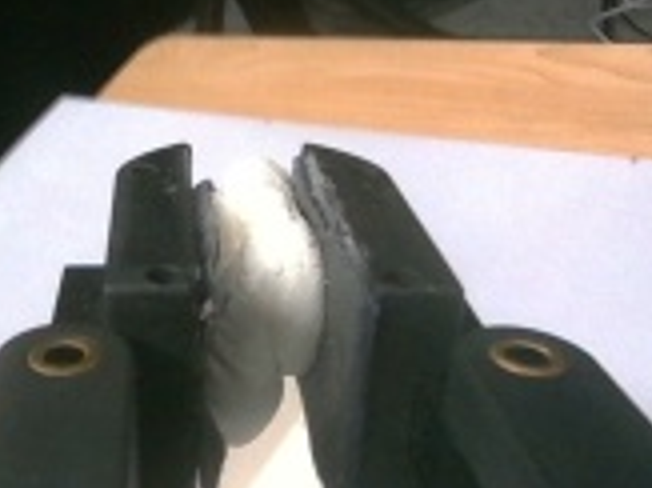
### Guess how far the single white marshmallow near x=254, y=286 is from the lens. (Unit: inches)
About 3.7 in from the camera.

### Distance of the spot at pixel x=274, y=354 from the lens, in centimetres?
I'd estimate 9.4 cm.

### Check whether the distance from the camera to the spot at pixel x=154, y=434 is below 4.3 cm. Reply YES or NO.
NO

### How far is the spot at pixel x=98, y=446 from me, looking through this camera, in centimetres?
I'd say 6.1 cm.

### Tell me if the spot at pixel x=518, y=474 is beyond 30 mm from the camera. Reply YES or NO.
YES

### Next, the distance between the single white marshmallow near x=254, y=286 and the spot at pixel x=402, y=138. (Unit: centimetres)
About 36.1 cm.

